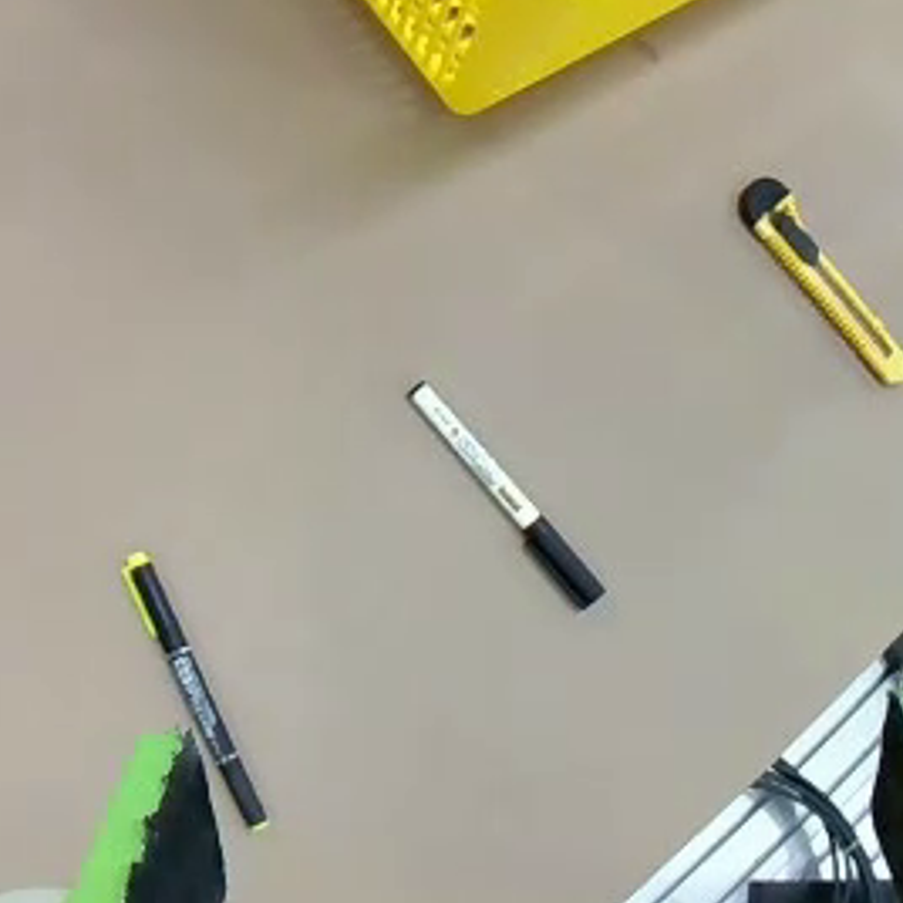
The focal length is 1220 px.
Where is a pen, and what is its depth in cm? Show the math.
Position in the image: (544, 537)
Edges: (420, 386), (593, 602)
Size in the image = sqrt((593 - 420)^2 + (602 - 386)^2) = 277 px
Real size: about 13.5 cm
Depth = focal length * real size / size in the image = 1220 * 13.5 / 277 = 59.5 cm
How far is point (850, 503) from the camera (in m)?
0.655
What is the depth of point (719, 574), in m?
0.618
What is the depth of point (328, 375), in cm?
59.0
